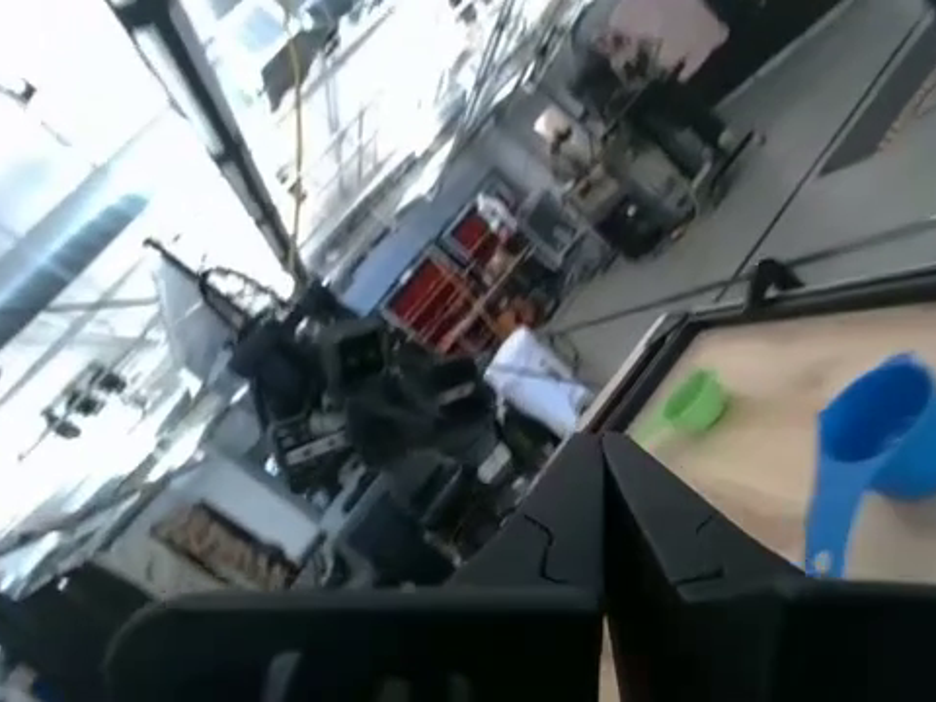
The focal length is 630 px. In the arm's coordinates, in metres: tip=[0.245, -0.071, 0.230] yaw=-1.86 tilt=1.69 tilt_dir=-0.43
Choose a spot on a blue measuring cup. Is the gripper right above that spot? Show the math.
Blue measuring cup: at (899, 447)
Where the gripper would land: below the picture
Gap right in the picture: about 0.069 m
Gap up in the picture: about 0.219 m
Picture right, in the arm's axes = (cos(yaw), sin(yaw)) = (cos(-1.86), sin(-1.86)) = (-0.285, -0.958)
Picture up, in the arm's axes = (-sin(yaw), cos(yaw)) = (0.958, -0.285)
Move = gap right * picture right + gap up * picture up = 0.069 * (-0.285, -0.958) + 0.219 * (0.958, -0.285) = (0.190, -0.129) m
Goal = tip + move = (0.245, -0.071) + (0.190, -0.129) = (0.435, -0.200) m
Length of the move = sqrt(0.190^2 + (-0.129)^2) = 0.230 m
Lined up (within 0.02 m)? 0.230 >= 0.02, so no
